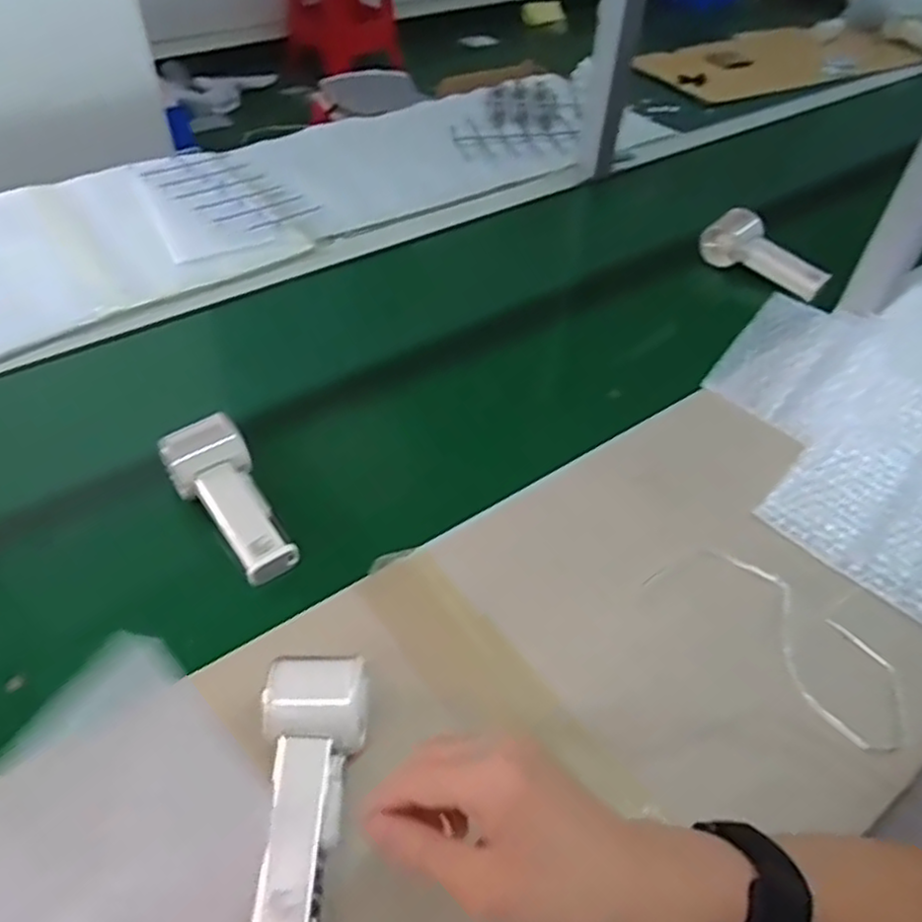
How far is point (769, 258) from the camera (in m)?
0.857
